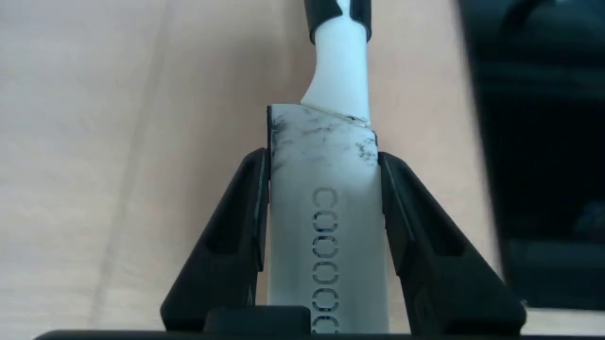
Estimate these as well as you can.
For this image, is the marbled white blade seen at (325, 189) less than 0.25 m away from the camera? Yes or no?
yes

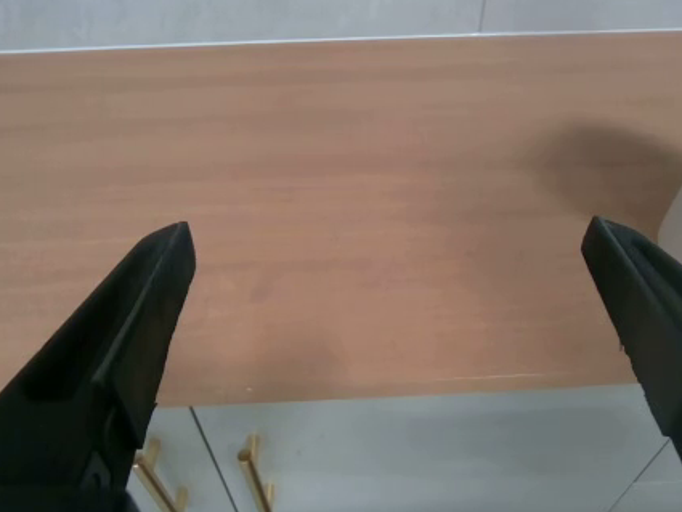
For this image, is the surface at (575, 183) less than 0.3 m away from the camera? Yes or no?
no

